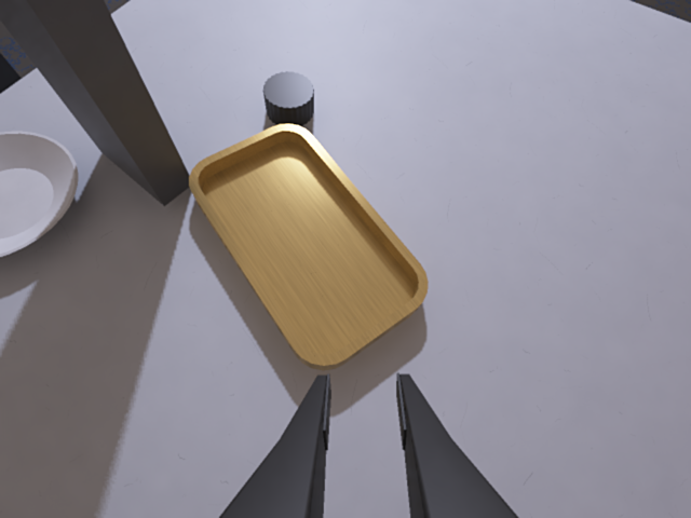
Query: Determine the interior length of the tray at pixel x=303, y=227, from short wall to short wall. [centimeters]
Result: 22.6
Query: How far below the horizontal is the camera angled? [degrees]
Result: 65
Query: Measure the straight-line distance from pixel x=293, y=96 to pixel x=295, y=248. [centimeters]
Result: 17.8
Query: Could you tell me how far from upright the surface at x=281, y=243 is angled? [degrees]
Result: 90
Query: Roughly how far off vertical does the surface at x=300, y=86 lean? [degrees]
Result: 90
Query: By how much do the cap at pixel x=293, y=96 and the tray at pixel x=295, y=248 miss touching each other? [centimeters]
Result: 1.9
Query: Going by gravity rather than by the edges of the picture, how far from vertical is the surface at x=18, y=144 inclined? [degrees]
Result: 57
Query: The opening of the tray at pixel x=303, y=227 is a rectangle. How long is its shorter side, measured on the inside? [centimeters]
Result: 12.0
